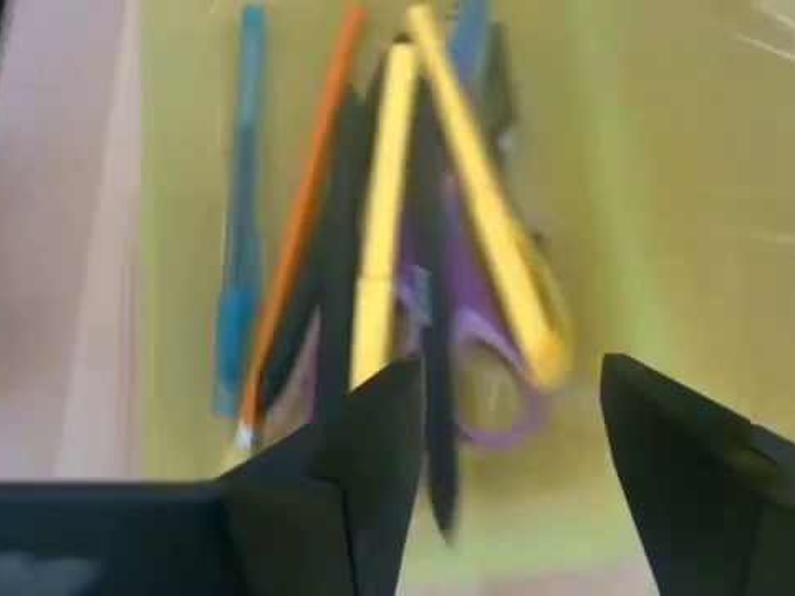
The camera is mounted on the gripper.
How far must you still advance to be level with the orange pencil?
Answer:
About 7.6 centimetres.
Is the orange pencil rightward of where the gripper currently is?
Answer:
Nope.
What's the image-vertical offset of the orange pencil from the gripper's line in the wrist camera?
Answer:
You need 2.0 centimetres up.
